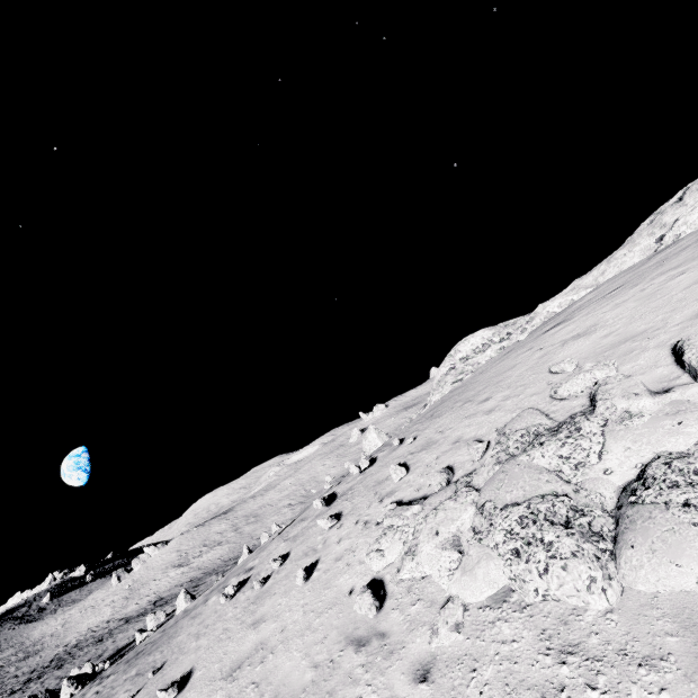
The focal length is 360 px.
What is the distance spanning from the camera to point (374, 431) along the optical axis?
30870 mm

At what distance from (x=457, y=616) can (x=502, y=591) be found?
2.21 ft

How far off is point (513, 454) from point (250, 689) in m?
6.31

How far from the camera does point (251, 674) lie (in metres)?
6.55

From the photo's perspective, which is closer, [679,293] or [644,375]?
[644,375]

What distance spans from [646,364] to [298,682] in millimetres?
8450

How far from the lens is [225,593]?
10.5 m

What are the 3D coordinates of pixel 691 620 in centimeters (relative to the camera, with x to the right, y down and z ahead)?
(316, 252, 329)

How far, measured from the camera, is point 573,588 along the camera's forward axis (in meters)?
3.95

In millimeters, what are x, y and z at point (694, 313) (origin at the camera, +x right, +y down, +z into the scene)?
(7286, -729, 7614)

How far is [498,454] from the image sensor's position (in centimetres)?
708

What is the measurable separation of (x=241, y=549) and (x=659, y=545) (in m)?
56.6

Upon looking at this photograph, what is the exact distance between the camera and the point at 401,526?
7.05 m

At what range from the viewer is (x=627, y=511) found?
14.5ft

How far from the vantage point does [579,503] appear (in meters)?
4.97

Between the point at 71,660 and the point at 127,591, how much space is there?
25.9 m

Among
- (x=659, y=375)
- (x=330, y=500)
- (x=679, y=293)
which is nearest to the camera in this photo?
(x=659, y=375)

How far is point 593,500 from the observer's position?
496 centimetres

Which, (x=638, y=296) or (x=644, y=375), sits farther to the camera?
(x=638, y=296)

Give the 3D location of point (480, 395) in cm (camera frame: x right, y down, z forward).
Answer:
(434, 158, 1190)

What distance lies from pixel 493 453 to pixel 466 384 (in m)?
7.80

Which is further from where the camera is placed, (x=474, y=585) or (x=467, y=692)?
(x=474, y=585)

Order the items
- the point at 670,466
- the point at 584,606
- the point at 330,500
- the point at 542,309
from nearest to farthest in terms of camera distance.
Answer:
the point at 584,606
the point at 670,466
the point at 330,500
the point at 542,309
